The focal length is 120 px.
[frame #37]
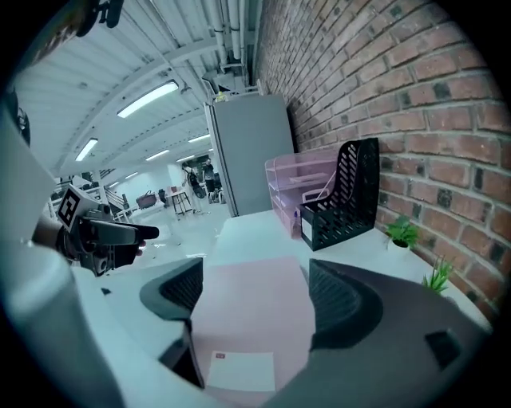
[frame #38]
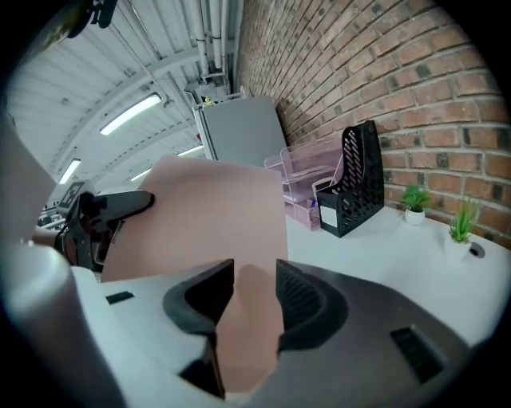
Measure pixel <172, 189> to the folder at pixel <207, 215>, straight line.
7.0 centimetres.
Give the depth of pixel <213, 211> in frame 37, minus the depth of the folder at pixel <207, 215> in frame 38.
322.5 centimetres.
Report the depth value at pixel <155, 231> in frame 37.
19.1 centimetres.
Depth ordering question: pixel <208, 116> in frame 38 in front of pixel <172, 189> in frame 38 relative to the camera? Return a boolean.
False
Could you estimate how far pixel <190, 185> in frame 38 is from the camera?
16.4 centimetres.
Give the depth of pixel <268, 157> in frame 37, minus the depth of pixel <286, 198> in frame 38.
26.7 centimetres.
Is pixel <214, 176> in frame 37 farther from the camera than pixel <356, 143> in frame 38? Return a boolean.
True
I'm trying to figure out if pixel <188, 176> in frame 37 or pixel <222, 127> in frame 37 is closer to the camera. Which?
Pixel <222, 127> in frame 37.
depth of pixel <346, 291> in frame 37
4.3 centimetres.
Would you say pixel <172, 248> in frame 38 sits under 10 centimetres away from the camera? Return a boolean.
False
